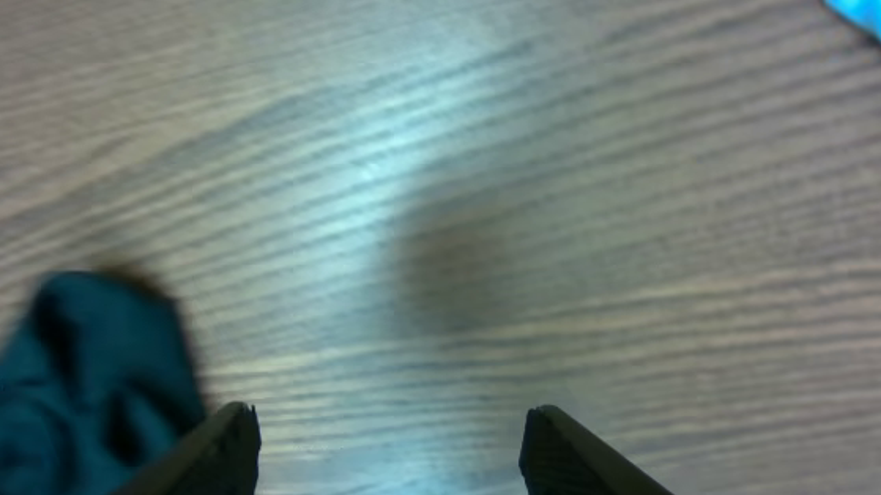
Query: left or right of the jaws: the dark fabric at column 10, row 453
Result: It's left for the dark fabric at column 10, row 453.
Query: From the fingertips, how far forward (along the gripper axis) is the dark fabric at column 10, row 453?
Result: About 12 cm, forward only.
